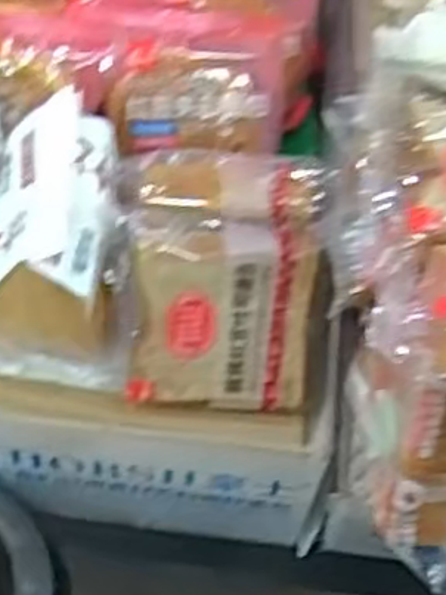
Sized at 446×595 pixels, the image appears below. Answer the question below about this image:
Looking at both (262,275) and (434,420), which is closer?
(434,420)

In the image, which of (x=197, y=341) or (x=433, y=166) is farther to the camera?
(x=197, y=341)

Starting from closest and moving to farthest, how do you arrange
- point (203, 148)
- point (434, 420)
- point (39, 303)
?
point (434, 420) → point (39, 303) → point (203, 148)

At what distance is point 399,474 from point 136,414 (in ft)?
0.648

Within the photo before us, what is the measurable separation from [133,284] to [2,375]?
0.332ft

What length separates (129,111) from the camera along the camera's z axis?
2.067ft

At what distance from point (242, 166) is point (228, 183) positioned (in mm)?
18

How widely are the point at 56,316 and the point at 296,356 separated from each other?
0.456ft

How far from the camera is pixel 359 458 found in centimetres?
49.9

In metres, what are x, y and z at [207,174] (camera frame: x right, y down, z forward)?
(-0.009, -0.072, 0.586)

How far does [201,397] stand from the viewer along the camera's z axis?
0.582 meters

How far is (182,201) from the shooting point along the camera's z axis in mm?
577

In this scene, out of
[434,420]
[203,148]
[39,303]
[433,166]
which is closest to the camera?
[434,420]

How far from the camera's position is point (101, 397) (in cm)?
59.6

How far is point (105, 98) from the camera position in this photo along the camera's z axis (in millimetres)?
635

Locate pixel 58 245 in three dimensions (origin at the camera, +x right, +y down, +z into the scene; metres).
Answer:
(-0.084, -0.026, 0.503)

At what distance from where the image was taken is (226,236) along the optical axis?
553mm

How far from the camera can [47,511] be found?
23.41 inches

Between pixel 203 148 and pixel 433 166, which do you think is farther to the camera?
pixel 203 148

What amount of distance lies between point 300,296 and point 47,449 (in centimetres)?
16.4

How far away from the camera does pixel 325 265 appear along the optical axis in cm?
54.8

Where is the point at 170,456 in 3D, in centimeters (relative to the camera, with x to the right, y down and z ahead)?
(-2.9, 8.7, 53.5)

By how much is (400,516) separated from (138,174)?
9.74 inches
